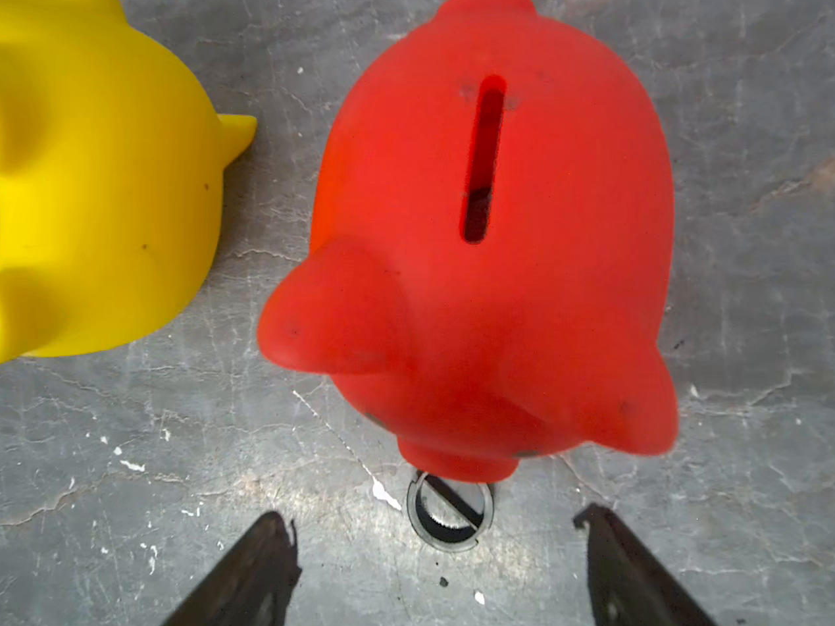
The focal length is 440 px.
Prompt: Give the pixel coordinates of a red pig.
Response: (494, 228)

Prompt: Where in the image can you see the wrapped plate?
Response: not in the image

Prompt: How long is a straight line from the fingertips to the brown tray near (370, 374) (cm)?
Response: not visible

